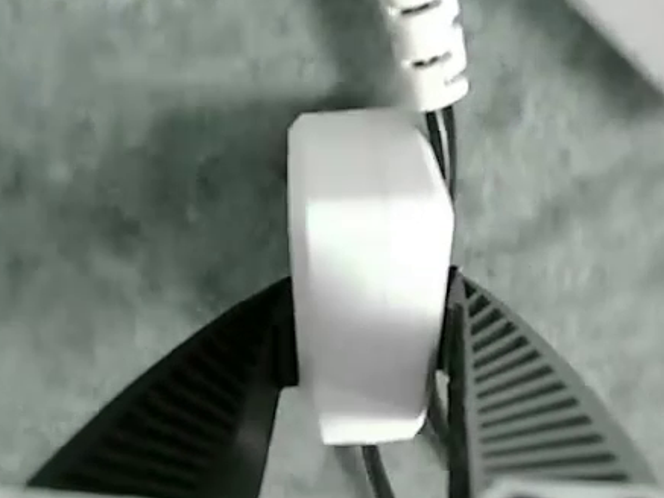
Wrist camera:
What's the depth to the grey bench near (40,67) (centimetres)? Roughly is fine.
Approximately 10 centimetres
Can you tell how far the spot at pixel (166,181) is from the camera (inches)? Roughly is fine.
Approximately 4 inches
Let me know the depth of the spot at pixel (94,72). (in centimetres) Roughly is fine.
Approximately 10 centimetres
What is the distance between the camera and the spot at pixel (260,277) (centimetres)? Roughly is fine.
Approximately 12 centimetres
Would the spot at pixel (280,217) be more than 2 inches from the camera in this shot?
Yep
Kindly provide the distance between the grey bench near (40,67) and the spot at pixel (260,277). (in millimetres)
Approximately 50 millimetres
